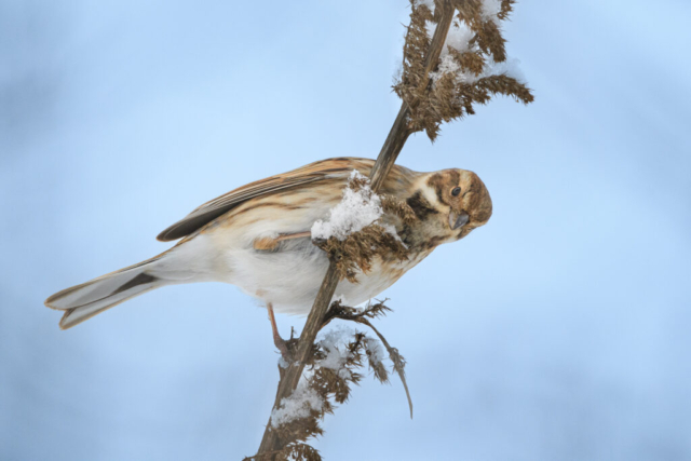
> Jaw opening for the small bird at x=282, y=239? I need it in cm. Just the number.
4.5
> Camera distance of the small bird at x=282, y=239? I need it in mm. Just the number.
274
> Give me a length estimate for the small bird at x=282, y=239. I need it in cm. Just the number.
14.5
